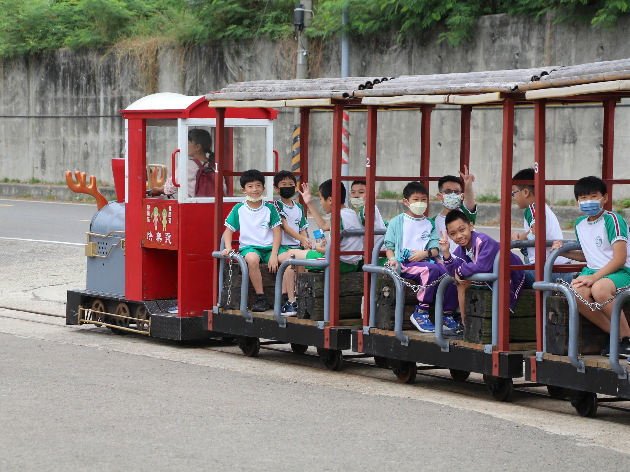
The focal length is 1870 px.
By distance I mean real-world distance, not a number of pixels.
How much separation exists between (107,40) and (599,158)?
23.7m

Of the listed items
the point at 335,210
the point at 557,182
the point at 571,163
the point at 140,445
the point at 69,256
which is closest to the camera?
the point at 140,445

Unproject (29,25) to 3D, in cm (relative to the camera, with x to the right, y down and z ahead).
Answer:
(-912, -673, 5964)

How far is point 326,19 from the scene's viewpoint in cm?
4509

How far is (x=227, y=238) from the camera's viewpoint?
16613 millimetres

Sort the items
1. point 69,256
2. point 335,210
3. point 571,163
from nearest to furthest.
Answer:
1. point 335,210
2. point 69,256
3. point 571,163

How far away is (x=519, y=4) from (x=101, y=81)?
20598 mm

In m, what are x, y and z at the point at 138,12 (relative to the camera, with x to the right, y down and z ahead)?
(-5.58, -7.10, 59.15)

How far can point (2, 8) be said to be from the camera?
62.3 metres

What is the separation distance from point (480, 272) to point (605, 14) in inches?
930

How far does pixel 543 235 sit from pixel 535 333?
3.35ft

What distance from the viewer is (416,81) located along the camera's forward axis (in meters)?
14.1

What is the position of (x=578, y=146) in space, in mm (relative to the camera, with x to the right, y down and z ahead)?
(5305, -1811, 37505)

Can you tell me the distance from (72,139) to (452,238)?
149 feet

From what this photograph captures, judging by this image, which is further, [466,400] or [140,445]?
[466,400]

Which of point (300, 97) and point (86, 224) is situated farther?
point (86, 224)

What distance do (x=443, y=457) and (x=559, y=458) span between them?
2.05 feet

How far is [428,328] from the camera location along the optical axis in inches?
558

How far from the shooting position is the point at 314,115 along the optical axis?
47313 millimetres

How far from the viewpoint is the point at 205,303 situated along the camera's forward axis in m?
17.7

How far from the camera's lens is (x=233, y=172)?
698 inches

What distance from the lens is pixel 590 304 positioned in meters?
11.8
